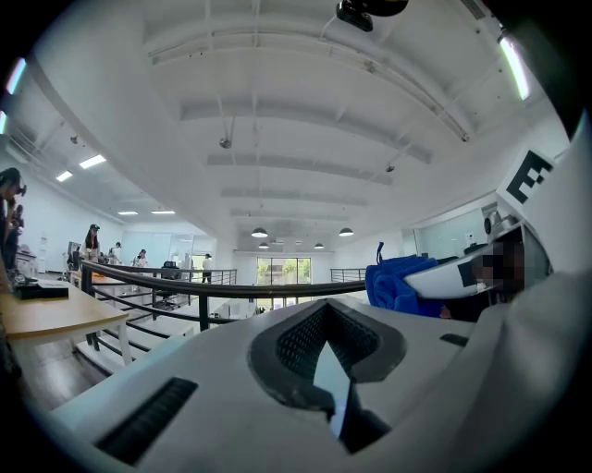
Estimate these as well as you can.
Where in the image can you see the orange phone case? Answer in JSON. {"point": null}
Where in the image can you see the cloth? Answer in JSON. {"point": [403, 285]}
